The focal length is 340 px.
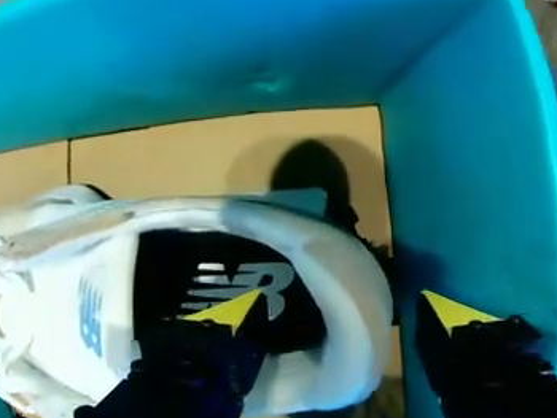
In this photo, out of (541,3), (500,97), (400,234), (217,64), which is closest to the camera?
(500,97)

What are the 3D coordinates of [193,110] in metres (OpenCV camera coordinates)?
(-0.049, -0.053, 0.179)

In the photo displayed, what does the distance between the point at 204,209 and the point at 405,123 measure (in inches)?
4.37

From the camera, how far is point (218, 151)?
0.649 feet

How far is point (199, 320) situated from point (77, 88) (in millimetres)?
114

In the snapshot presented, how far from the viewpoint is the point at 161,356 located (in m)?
0.077

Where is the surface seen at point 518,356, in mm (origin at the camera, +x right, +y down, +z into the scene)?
(55, 39, 61)

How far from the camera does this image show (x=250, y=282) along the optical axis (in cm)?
15.2

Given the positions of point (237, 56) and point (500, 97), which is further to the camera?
point (237, 56)

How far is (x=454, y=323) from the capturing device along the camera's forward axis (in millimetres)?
80

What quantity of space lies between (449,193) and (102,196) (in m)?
0.199

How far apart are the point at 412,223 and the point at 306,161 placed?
7.2cm

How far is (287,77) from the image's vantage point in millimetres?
146

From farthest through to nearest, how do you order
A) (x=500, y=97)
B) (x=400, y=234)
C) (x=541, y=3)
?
(x=541, y=3) → (x=400, y=234) → (x=500, y=97)

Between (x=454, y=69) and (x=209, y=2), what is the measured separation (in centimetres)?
8.9

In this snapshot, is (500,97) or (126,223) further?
(126,223)

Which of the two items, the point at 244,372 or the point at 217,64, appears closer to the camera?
the point at 244,372

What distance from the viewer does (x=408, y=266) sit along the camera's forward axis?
0.589 feet

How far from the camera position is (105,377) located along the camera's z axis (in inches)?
3.74

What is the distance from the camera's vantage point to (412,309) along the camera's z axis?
0.179m

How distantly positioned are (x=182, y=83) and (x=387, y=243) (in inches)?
5.87

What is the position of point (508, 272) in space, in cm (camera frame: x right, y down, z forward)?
(7.3, 2.3, 8.9)

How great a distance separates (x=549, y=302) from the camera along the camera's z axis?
6.9 centimetres
